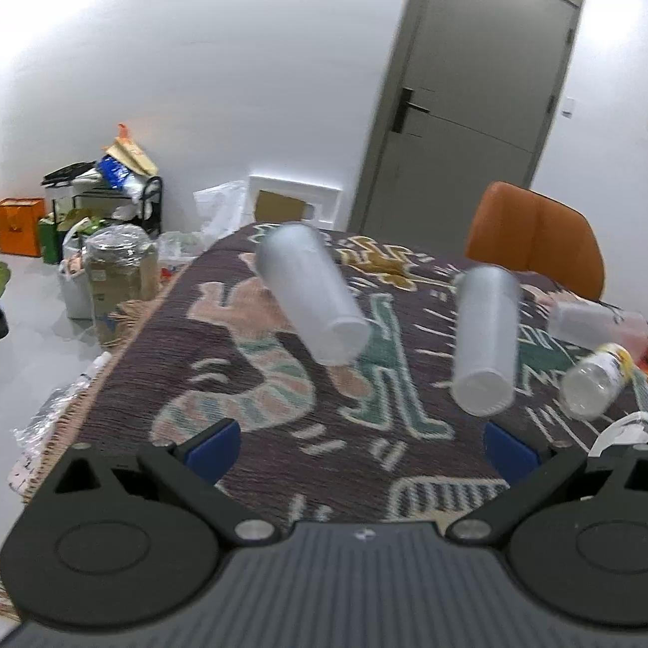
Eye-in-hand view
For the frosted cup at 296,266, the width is 0.065 m.
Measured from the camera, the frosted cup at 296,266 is 0.345 m away.
